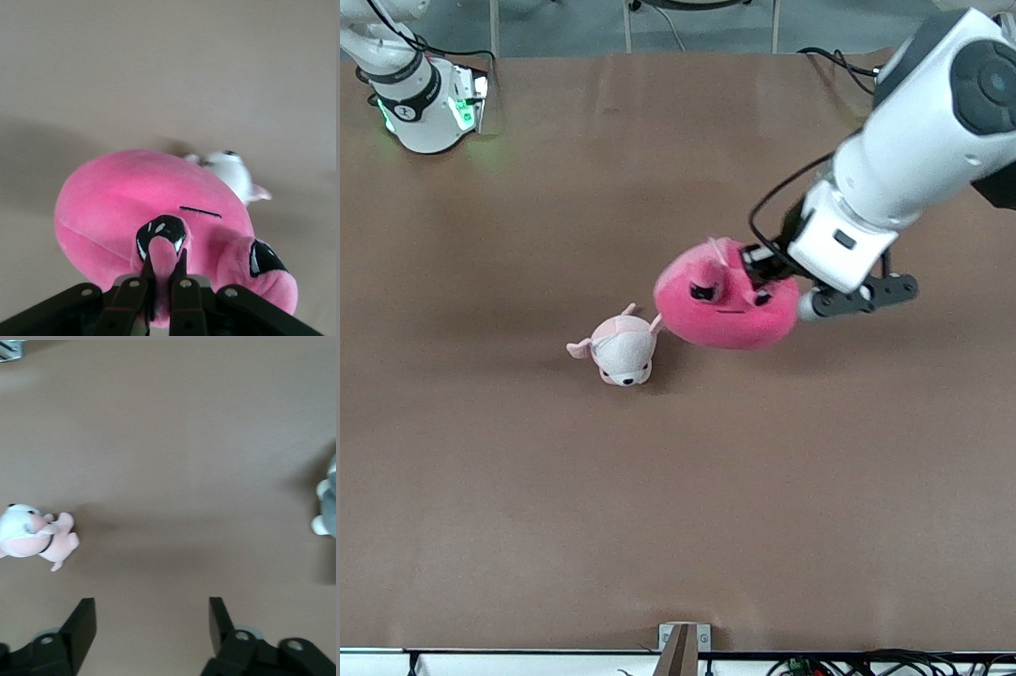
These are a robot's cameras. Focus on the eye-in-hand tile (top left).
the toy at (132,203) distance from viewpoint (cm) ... 18.1
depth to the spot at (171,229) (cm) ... 15.0
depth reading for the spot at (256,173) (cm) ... 61.1
